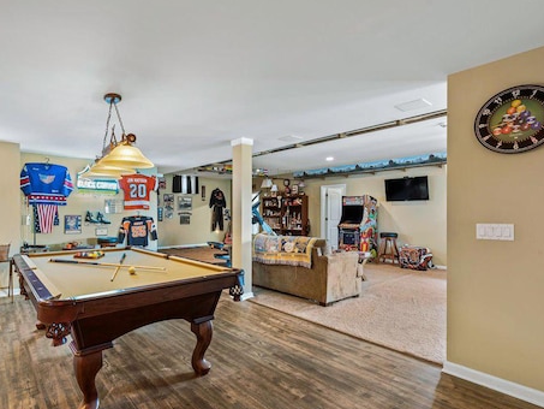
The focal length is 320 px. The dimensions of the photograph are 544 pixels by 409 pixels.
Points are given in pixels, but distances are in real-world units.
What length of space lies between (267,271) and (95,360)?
3.56 meters

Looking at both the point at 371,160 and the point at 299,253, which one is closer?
the point at 299,253

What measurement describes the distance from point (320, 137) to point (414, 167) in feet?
12.7

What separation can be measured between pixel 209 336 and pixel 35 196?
4717 mm

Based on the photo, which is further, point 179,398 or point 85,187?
point 85,187

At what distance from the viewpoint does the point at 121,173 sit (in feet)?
10.4

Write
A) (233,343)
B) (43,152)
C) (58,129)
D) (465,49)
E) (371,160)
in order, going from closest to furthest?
(465,49), (233,343), (58,129), (43,152), (371,160)

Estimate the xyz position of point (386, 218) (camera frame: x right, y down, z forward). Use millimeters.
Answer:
(2959, 378, 8715)

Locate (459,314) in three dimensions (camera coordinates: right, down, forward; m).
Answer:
(1.52, 0.91, 2.75)

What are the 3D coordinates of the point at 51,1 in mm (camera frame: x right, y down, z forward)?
(-1227, -1119, 1654)

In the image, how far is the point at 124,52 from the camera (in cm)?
224

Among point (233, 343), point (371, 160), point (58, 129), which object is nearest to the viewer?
point (233, 343)

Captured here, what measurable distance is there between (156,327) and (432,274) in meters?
5.85

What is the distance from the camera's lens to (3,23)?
181 cm

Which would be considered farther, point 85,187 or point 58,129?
point 85,187

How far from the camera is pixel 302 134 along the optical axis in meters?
4.91

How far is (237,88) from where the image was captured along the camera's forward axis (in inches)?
119

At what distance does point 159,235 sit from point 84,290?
26.6ft

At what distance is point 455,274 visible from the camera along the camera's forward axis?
9.13 feet

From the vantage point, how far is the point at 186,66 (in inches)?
99.7

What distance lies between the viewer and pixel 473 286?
2.70m

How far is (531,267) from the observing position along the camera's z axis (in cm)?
247

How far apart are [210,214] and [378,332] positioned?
8192 millimetres
